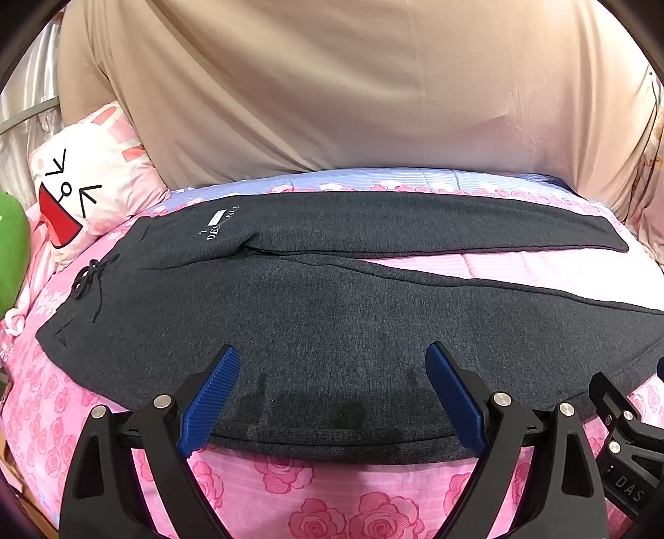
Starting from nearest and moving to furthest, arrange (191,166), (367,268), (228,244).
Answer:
(367,268)
(228,244)
(191,166)

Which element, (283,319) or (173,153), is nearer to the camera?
(283,319)

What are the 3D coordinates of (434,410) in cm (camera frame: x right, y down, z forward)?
(5.9, 7.8, 12.9)

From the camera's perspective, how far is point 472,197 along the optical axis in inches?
12.31

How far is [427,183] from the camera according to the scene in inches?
15.75

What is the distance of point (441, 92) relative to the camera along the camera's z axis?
316 mm

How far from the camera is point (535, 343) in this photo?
0.487 feet

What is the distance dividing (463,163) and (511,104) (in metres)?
0.173

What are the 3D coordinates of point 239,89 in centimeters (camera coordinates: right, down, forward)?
(-17.3, -34.5, 35.3)

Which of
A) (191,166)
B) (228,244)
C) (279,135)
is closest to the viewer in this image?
(228,244)

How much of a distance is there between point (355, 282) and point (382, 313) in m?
0.034

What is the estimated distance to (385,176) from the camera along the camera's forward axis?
438mm

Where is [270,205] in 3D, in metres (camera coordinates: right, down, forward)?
(-0.087, -0.099, 0.334)

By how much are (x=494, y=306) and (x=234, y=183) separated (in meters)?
0.541

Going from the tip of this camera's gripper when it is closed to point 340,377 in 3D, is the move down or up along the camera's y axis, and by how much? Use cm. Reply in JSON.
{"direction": "down", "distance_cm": 2.6}

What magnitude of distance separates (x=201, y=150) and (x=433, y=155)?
0.494 meters

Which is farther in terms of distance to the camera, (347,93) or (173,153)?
(173,153)

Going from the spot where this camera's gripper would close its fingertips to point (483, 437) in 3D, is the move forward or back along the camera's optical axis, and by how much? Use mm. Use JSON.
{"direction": "back", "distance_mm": 74}

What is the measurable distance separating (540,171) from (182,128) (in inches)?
33.29

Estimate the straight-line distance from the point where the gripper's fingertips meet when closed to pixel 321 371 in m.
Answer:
0.033

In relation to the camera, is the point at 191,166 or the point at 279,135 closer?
the point at 279,135

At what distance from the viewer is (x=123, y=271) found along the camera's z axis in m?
0.230

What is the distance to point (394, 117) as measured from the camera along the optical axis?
374mm

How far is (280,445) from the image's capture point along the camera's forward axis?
0.116 meters

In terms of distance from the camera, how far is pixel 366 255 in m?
0.243

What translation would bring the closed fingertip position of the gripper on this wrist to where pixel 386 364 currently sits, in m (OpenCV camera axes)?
(0.033, 0.020, 0.024)

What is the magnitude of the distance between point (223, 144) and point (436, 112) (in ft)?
1.392
